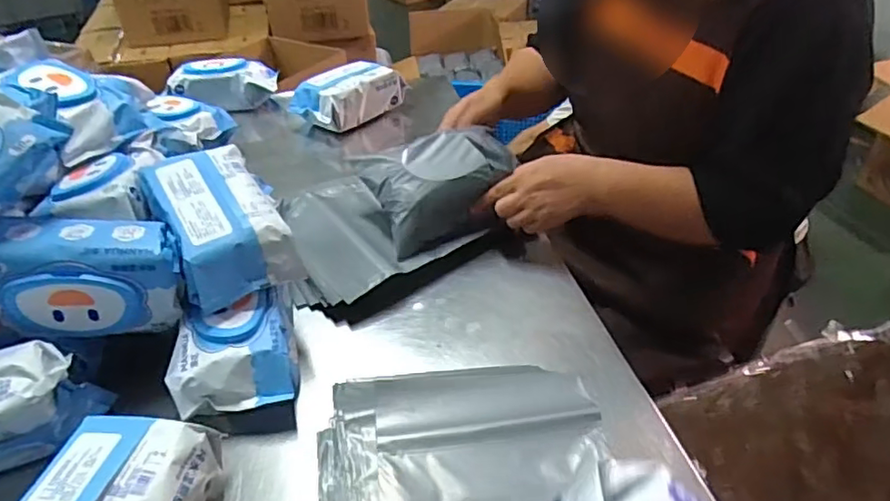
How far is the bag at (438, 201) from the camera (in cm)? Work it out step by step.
Endpoints: (382, 209), (515, 158)
True size ≈ 17.6 cm
Apparent size = √((515 - 382)² + (209 - 158)²) = 142 px
Focal length ≈ 590 px
Depth = focal length · true size / apparent size = 590 · 17.6 / 142 = 73.1 cm
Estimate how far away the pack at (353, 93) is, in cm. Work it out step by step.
Endpoints: (300, 116), (399, 74)
True size ≈ 18.6 cm
Apparent size = √((399 - 300)² + (116 - 74)²) = 108 px
Depth = focal length · true size / apparent size = 590 · 18.6 / 108 = 101.6 cm
